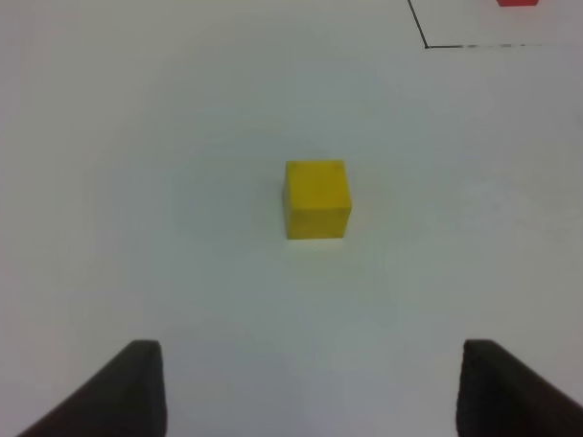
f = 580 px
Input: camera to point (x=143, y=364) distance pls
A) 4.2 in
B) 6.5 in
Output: A
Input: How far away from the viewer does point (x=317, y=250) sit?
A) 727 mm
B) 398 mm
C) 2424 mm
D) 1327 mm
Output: B
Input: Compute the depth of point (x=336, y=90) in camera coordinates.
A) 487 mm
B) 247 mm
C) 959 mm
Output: A
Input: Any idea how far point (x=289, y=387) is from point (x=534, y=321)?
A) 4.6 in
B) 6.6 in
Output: B
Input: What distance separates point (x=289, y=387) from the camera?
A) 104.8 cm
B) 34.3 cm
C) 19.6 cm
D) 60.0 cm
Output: B
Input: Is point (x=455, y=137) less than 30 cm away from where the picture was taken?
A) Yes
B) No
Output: B
